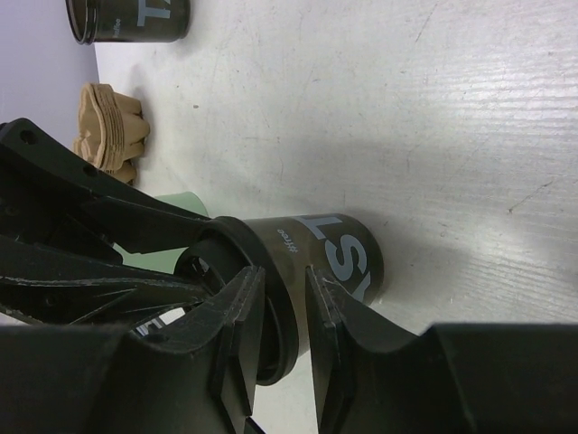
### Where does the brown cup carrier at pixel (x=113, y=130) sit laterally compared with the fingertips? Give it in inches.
left 8.7 in

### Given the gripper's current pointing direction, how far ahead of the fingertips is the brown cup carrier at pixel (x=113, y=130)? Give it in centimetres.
29.6 cm

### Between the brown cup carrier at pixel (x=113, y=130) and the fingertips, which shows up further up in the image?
the brown cup carrier at pixel (x=113, y=130)

